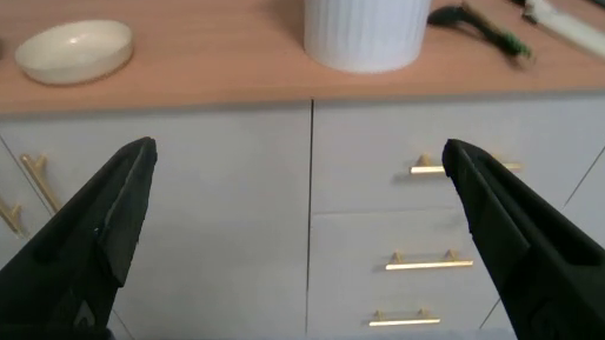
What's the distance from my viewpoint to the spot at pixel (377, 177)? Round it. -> 55 cm or so.
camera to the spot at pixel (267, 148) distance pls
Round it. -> Maybe 49 cm.
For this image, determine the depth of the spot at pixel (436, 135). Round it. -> Roughly 51 cm from the viewpoint.
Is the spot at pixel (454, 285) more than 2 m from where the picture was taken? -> no
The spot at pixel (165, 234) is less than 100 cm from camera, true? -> yes
